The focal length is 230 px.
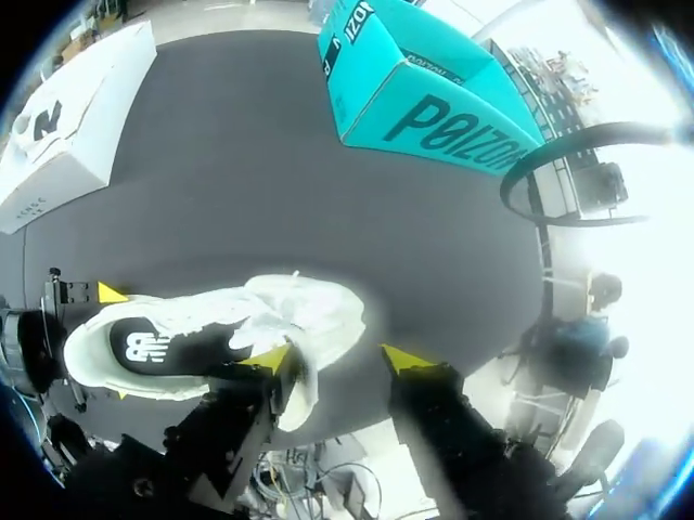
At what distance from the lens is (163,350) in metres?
0.161

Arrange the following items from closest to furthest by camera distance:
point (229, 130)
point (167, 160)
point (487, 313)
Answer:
point (167, 160), point (229, 130), point (487, 313)

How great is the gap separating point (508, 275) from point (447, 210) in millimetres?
232

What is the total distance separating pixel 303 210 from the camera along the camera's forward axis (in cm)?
25.7

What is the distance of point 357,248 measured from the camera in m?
0.277

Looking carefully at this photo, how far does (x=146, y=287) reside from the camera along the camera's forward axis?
7.33 inches

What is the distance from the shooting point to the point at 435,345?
1.024 ft

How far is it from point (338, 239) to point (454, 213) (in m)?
0.218

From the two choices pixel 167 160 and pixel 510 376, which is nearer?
pixel 167 160

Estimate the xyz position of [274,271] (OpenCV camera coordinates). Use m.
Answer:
(-0.070, 0.011, 0.241)

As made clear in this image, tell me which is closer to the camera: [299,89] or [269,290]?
[269,290]

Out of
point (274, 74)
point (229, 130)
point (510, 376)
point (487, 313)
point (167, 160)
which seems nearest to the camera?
point (167, 160)

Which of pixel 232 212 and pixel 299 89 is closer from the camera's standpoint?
pixel 232 212

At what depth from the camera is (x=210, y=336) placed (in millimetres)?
178

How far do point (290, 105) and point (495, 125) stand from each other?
0.941ft

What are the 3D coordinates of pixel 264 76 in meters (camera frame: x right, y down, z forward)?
(-0.114, -0.280, 0.248)

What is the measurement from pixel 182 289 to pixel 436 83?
0.337m

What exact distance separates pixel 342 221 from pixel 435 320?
199mm

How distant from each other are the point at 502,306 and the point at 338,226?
38.9 cm

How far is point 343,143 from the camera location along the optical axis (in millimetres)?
279

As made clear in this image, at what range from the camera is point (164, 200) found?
198 mm

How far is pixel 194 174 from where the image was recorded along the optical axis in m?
0.213

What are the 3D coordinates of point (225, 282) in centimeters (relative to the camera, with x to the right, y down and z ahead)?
(-12.2, 2.2, 22.1)
